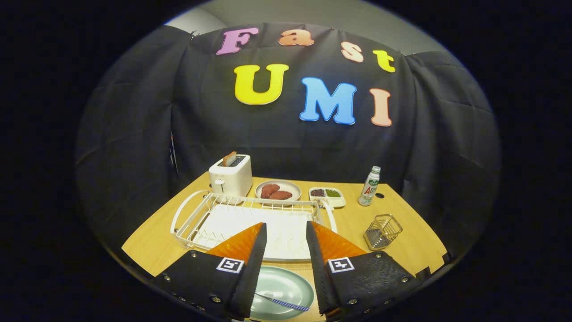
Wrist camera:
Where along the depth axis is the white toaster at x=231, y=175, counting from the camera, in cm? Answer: About 48.8 cm
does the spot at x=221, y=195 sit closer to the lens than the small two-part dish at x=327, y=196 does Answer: Yes
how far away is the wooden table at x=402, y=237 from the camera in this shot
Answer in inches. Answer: About 14.1 in
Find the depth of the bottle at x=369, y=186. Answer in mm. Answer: About 559 mm
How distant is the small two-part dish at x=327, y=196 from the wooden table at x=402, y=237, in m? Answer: About 0.407 m
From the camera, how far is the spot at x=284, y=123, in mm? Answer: About 816 mm
